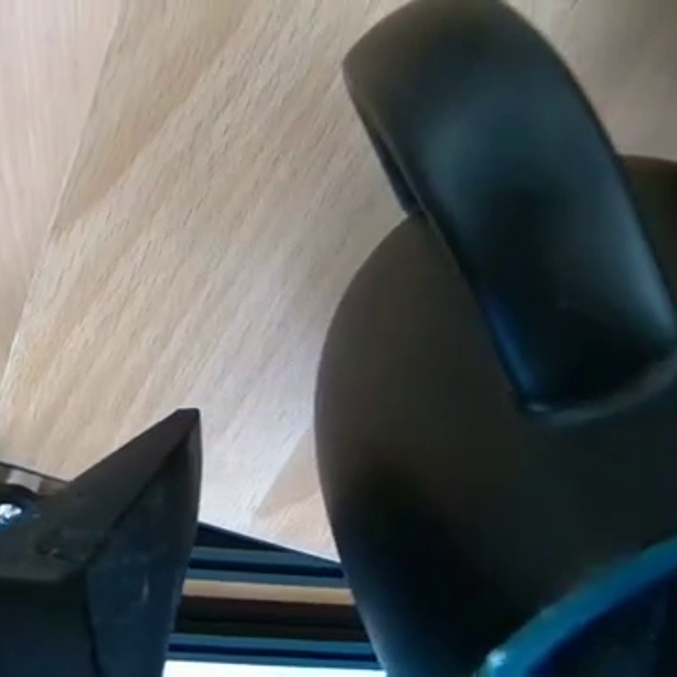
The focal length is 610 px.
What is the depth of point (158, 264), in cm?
15.4
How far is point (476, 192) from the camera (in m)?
0.065
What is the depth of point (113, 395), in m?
0.171
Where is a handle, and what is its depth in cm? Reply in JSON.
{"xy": [499, 160], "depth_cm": 6.4}
